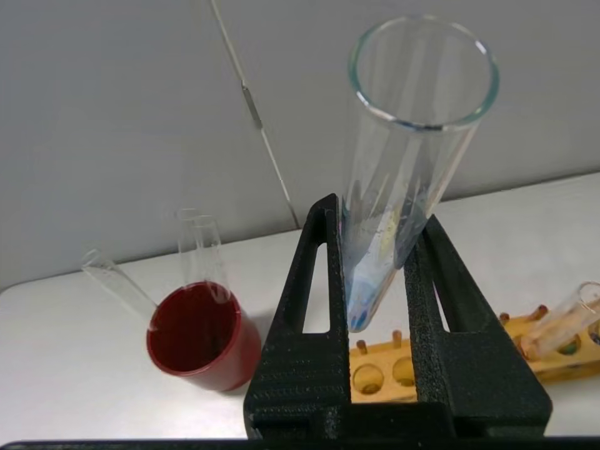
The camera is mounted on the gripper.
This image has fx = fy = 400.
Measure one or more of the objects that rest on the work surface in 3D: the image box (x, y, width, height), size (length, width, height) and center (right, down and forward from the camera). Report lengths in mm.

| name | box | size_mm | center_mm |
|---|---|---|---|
| red cup | [147, 282, 114, 109] | [83, 81, 94] | [-81, 111, 393] |

